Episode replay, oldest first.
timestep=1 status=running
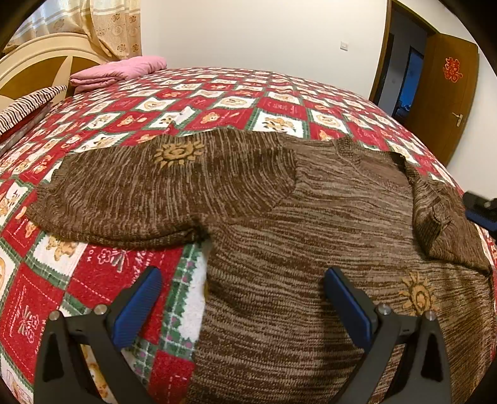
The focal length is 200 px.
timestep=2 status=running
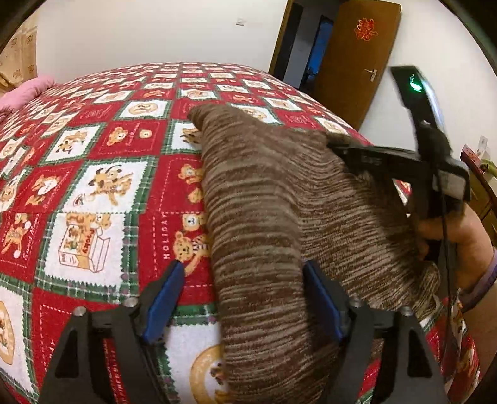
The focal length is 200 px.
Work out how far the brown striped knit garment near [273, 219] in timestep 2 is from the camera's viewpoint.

11.0 centimeters.

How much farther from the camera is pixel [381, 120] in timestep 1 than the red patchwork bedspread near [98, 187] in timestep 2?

37.8 centimeters.

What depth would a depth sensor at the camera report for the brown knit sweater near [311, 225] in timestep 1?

13.6 centimeters.

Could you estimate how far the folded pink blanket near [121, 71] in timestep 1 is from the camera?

69.2 centimeters.

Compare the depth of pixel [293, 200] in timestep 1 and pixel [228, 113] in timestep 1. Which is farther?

Pixel [228, 113] in timestep 1.

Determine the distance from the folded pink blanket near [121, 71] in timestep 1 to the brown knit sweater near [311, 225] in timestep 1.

116.0 centimeters.

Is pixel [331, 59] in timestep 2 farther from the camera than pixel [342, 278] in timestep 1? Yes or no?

Yes.

